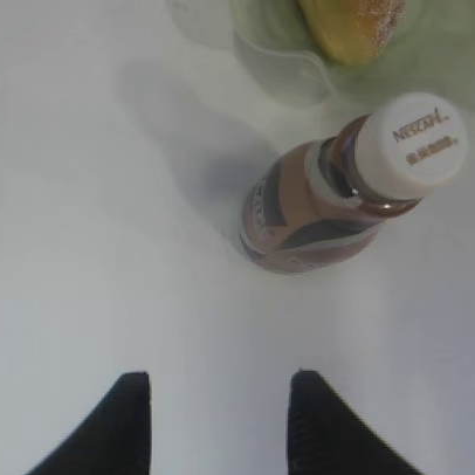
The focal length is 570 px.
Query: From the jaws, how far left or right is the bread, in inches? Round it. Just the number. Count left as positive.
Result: -3
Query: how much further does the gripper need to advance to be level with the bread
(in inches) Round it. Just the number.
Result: 9
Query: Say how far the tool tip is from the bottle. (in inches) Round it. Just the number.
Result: 5
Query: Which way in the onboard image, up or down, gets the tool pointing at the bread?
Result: up
